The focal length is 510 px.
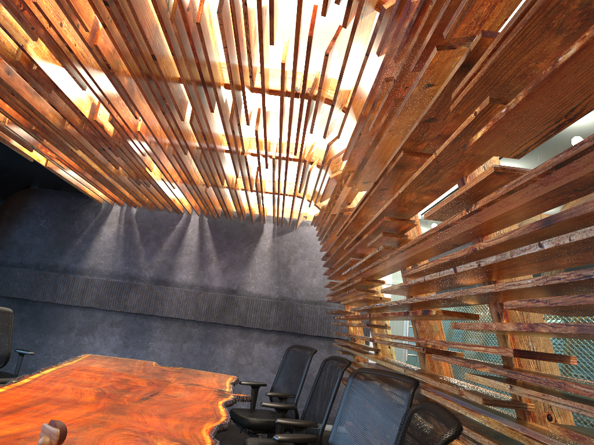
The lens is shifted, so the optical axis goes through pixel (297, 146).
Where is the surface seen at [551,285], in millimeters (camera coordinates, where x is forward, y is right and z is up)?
(1399, 699, -383)

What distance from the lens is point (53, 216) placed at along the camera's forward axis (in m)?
8.41

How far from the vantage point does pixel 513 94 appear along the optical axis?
1692mm

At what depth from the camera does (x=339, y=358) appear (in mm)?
3954

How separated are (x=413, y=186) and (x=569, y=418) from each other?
1.14 meters

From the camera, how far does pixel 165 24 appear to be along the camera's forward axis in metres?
2.87

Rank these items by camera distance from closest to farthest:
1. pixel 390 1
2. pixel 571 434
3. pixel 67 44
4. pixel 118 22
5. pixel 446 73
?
pixel 571 434 < pixel 446 73 < pixel 390 1 < pixel 118 22 < pixel 67 44

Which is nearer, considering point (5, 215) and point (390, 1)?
point (390, 1)

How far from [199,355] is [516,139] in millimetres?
7303

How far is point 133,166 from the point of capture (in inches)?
234

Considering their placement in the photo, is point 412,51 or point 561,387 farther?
point 412,51

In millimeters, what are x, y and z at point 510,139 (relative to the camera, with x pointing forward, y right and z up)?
(1668, 699, 21)

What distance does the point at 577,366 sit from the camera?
9.85 ft

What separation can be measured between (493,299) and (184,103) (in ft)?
9.57

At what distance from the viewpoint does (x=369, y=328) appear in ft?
26.4

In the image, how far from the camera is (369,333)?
803 centimetres

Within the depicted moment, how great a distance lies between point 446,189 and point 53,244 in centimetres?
754

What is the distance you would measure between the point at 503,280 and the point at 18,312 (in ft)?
26.3

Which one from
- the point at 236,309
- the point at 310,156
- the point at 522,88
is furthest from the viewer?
the point at 236,309

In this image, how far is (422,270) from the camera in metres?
2.46

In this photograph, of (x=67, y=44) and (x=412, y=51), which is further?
(x=67, y=44)

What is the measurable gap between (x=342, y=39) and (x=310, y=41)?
121cm

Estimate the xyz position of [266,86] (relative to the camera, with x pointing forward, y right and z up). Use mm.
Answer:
(3593, -215, 426)
